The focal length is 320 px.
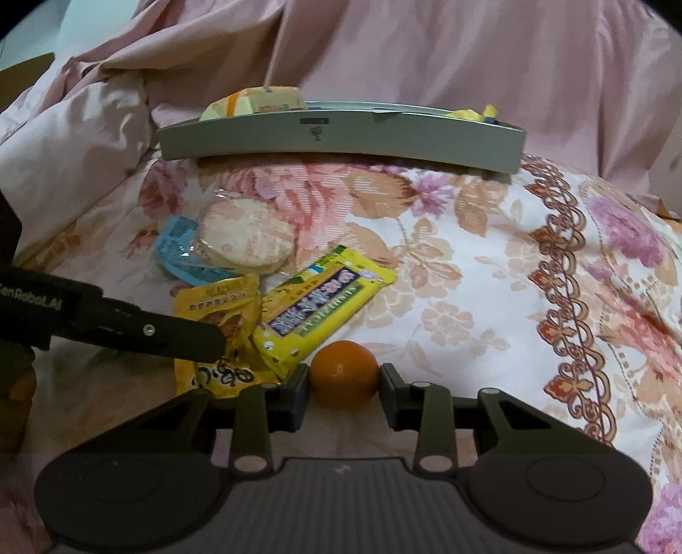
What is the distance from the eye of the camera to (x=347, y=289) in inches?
7.98

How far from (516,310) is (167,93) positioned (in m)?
0.523

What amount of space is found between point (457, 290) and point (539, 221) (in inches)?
3.48

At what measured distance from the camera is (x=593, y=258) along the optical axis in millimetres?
200

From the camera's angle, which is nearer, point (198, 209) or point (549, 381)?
point (549, 381)

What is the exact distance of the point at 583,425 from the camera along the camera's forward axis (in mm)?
126

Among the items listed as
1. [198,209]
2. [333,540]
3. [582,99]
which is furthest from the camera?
[582,99]

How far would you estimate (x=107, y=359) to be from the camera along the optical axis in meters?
0.170

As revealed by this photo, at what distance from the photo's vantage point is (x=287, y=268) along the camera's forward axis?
0.230 metres

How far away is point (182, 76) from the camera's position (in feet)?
1.109

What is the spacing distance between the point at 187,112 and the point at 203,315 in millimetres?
387

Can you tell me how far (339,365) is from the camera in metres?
0.126

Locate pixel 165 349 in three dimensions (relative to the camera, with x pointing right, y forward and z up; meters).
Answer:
(-0.083, 0.128, -0.024)

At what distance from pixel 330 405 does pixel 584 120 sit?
2.068ft

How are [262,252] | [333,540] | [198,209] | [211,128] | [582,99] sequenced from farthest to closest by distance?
[582,99], [198,209], [211,128], [262,252], [333,540]

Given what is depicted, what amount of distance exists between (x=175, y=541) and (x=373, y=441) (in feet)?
0.395

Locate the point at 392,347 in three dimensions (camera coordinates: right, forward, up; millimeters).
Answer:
(28, 181, -29)

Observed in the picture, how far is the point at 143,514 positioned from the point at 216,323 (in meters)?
0.156

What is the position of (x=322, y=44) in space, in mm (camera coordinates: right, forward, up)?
(-37, 415, 436)

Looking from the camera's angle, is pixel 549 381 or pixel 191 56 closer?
pixel 549 381

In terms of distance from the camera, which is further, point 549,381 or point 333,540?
point 549,381

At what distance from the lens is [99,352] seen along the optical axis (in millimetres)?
172

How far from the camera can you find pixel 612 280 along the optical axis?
19.2 cm
